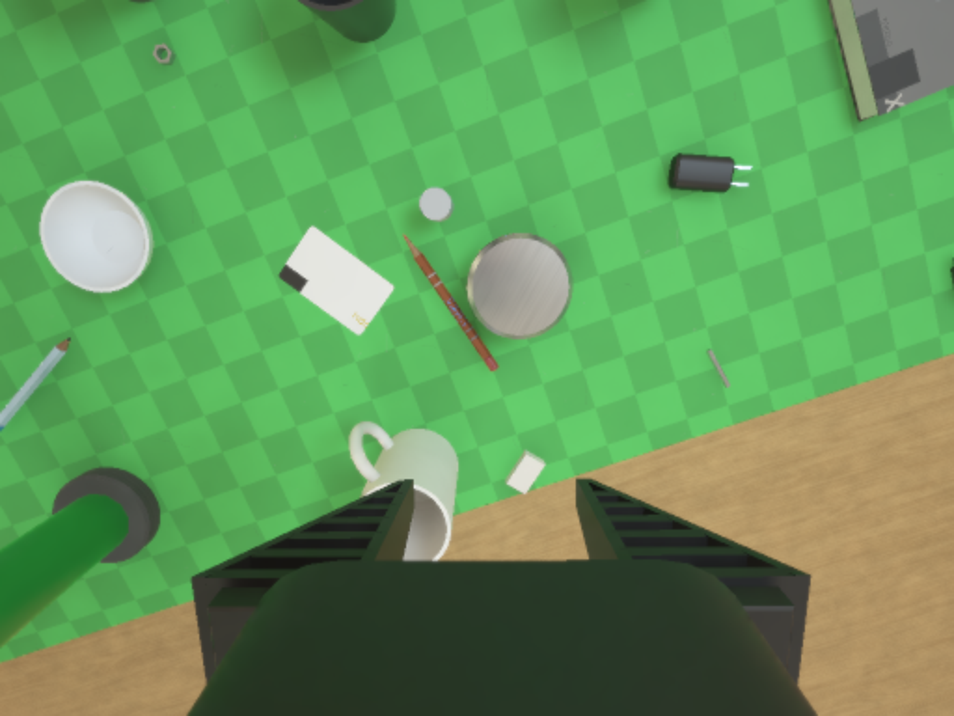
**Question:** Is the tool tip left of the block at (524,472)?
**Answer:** Yes.

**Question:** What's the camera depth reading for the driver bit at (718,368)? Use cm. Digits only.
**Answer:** 47.3

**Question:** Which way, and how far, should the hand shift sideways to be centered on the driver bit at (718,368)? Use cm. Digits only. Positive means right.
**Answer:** 19.8

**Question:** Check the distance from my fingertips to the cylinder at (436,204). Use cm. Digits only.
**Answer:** 31.2

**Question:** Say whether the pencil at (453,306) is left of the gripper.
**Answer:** Yes.

